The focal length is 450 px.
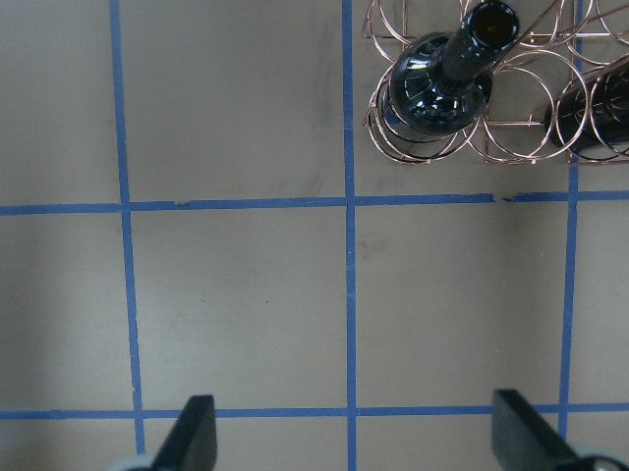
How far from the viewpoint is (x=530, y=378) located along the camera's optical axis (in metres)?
0.504

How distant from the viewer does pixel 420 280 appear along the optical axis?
494 millimetres

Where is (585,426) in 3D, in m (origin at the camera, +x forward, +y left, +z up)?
(0.509, -0.298, -0.219)

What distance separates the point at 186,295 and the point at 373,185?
238mm

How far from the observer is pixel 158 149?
0.485 meters

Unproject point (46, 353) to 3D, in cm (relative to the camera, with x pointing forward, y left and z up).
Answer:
(51.4, 31.1, -13.8)

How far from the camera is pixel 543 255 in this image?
488 millimetres

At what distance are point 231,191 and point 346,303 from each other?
17.5 cm

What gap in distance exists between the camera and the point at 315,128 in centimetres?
47.9

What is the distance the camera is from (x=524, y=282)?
0.492m

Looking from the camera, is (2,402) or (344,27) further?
(2,402)

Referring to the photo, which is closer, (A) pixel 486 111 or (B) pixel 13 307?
(A) pixel 486 111

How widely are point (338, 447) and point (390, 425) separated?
0.214 ft

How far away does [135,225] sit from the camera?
495 millimetres

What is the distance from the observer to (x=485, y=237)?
48.8 cm

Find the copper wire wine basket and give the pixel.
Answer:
(512,122)

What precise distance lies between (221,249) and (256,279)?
4.9 cm
